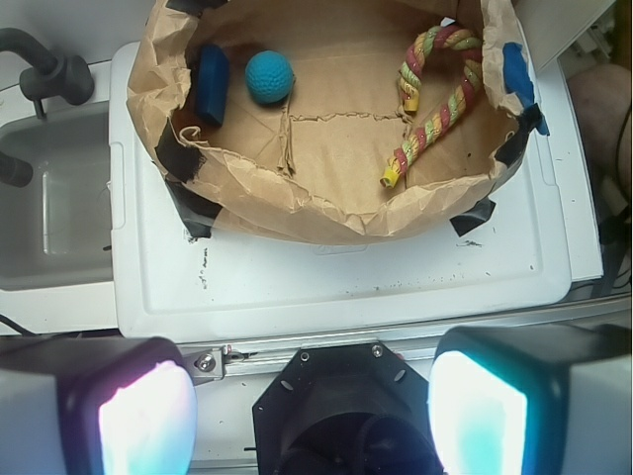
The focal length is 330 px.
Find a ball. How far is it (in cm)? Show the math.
Position in the image: (268, 76)
Edges: (270, 50), (270, 104)
Apparent span = 104 - 50 = 54 px
Real span ≈ 4.2 cm
Distance from the camera = focal length * real span / apparent span = 330 * 4.2 / 54 = 25.7 cm
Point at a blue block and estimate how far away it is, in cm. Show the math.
Position in the image: (211, 84)
Edges: (210, 124), (215, 44)
Apparent span = sqrt((215 - 210)^2 + (124 - 44)^2) = 80 px
Real span ≈ 7.0 cm
Distance from the camera = focal length * real span / apparent span = 330 * 7.0 / 80 = 28.9 cm
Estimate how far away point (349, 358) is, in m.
0.258
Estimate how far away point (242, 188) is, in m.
0.163
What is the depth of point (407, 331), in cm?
27.6
